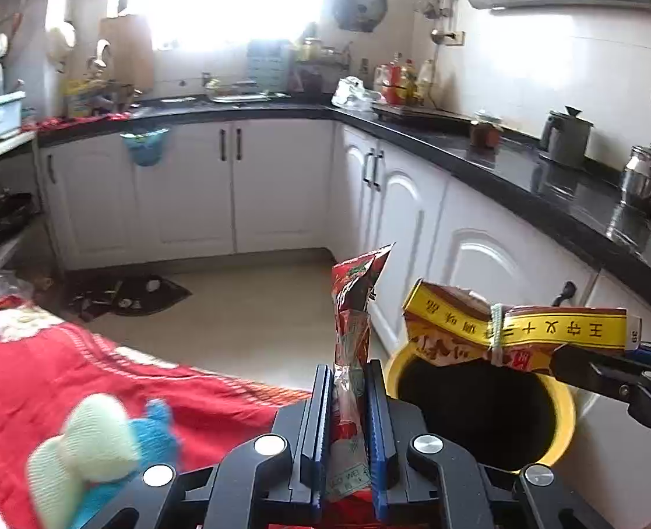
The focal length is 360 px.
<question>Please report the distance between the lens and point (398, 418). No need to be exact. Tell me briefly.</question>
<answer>Roughly 0.1 m.</answer>
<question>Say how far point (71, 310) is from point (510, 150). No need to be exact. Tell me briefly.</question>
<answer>Estimated: 1.7 m.</answer>
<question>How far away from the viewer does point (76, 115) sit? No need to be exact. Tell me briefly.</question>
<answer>It's about 1.4 m away.</answer>
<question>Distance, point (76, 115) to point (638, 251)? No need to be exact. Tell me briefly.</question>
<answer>approx 2.1 m</answer>
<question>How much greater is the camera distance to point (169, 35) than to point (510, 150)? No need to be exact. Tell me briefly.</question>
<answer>Looks like 0.6 m.</answer>
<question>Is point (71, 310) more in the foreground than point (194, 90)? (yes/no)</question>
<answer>Yes</answer>
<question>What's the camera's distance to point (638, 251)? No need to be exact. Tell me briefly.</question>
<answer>Roughly 0.3 m from the viewpoint.</answer>
